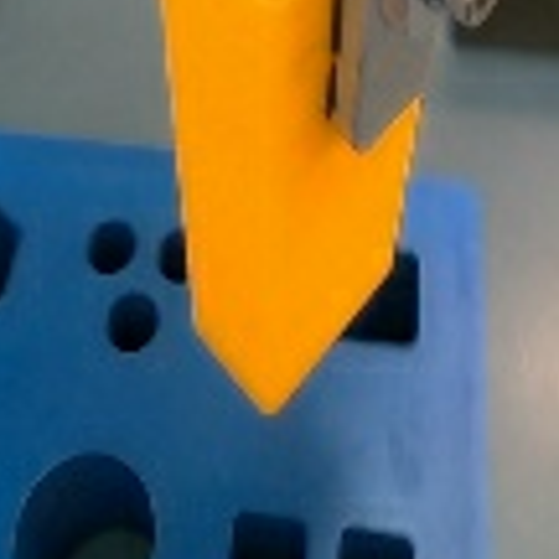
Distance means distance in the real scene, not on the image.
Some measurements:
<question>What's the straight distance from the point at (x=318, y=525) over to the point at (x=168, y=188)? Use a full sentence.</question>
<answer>The Euclidean distance from the point at (x=318, y=525) to the point at (x=168, y=188) measures 112 mm.</answer>
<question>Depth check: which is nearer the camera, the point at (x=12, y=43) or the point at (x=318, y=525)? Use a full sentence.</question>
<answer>Looking at the point at (x=12, y=43) and the point at (x=318, y=525), the camera sits closer to the point at (x=318, y=525).</answer>
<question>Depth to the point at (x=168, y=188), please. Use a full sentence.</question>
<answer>The scene depth at the point at (x=168, y=188) is 305 mm.</answer>
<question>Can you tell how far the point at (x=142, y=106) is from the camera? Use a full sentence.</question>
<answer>The estimated depth of the point at (x=142, y=106) from the camera is 390 mm.</answer>
